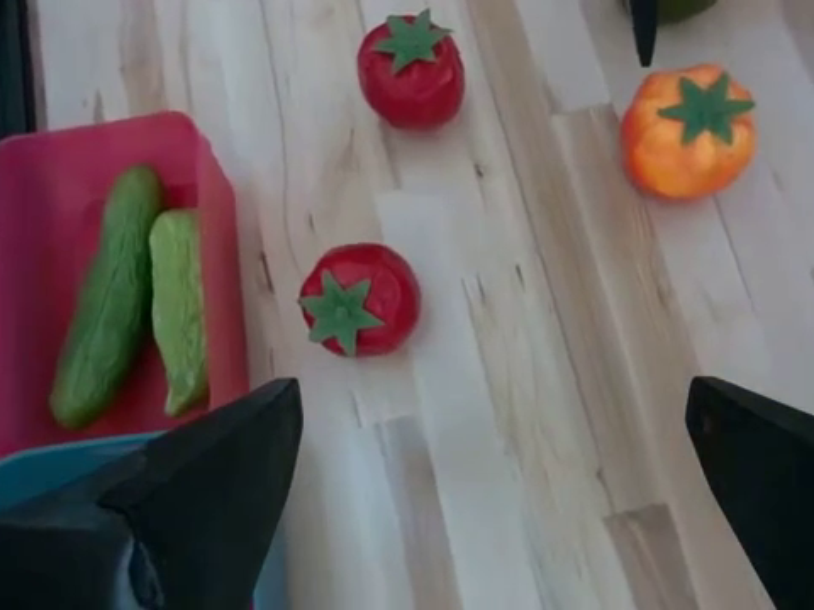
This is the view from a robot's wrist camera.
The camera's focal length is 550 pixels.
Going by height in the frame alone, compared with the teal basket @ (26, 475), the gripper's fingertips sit higher.
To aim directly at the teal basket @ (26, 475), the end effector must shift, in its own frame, down.
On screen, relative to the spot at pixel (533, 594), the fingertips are higher.
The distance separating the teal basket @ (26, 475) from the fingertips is 11.2 in.
